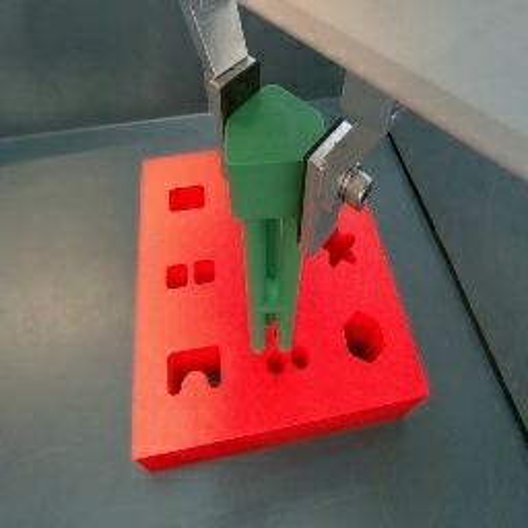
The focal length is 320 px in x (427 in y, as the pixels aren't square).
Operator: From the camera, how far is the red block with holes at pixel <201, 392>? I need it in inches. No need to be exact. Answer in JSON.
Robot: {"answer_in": 10}
